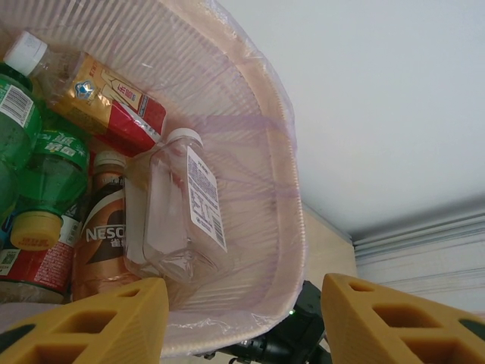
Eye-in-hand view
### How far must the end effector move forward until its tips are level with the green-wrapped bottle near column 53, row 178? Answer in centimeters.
14.3

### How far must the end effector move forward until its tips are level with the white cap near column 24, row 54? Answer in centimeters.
16.5

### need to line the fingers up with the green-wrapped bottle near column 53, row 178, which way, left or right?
left

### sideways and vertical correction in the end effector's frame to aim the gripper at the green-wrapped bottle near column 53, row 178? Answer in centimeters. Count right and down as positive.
[-15.2, 3.1]

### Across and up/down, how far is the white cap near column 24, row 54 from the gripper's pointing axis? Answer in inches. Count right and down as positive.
[-6.3, -2.4]

